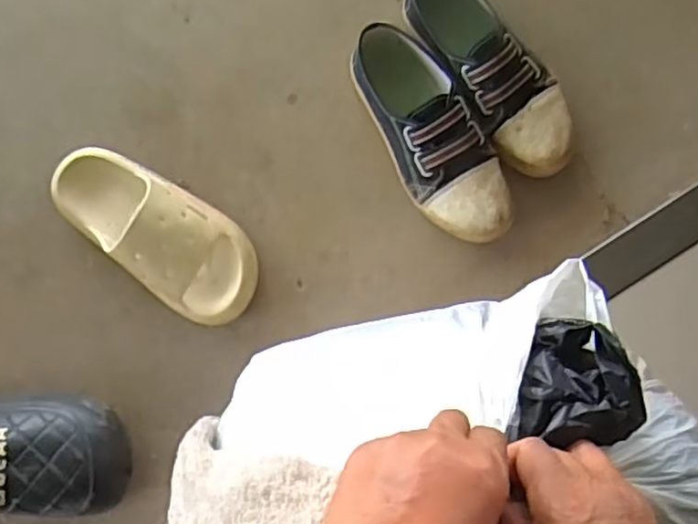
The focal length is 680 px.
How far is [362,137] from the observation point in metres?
0.72

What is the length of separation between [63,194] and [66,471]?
0.27 m

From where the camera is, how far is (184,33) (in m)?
0.75

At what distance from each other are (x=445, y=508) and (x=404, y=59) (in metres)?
0.51

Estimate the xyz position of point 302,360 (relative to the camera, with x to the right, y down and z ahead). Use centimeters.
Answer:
(-3.6, 7.8, 54.7)

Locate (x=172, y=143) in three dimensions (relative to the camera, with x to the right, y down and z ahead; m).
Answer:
(-0.187, -0.126, 0.742)

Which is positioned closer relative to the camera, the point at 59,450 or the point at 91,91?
the point at 59,450

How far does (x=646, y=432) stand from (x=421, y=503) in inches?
7.64

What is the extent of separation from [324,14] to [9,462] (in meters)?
0.54

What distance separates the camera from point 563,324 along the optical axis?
16.43 inches

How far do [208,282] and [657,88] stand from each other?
0.51 metres

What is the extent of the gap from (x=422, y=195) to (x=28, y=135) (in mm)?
423

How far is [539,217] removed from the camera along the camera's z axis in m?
0.70

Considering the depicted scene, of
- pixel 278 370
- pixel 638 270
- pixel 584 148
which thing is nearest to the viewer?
pixel 278 370

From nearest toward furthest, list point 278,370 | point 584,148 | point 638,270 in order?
point 278,370, point 638,270, point 584,148

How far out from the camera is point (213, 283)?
0.70m

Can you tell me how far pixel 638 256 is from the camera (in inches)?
25.01

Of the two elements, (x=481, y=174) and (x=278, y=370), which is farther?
(x=481, y=174)

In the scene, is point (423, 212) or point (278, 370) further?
point (423, 212)

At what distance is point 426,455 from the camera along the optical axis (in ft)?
0.98

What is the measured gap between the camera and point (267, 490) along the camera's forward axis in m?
0.37

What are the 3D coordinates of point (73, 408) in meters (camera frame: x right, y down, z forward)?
(-0.262, 0.140, 0.676)

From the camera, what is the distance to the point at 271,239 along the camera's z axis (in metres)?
0.72
